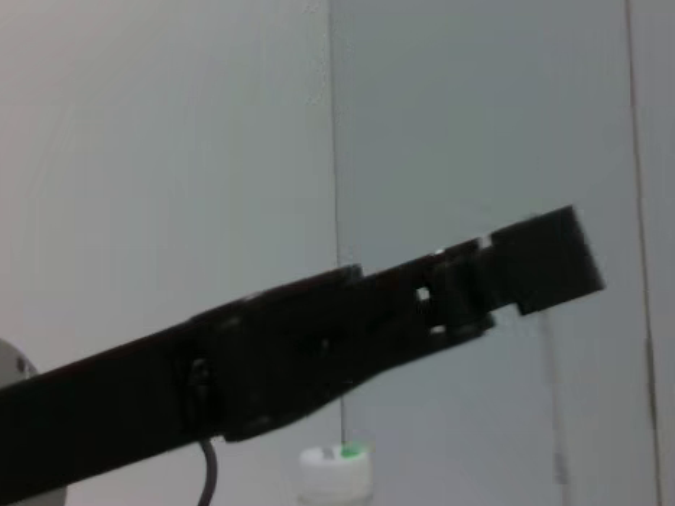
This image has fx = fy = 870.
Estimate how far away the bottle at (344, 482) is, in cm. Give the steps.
Actual size: about 3.3 cm
Endpoints: (298, 482), (373, 482)
Apparent size = 373 - 298 = 75 px
Depth = focal length * actual size / apparent size = 870 * 3.3 / 75 = 38.3 cm
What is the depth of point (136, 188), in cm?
79.1
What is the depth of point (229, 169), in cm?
83.6
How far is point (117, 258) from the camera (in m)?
0.780
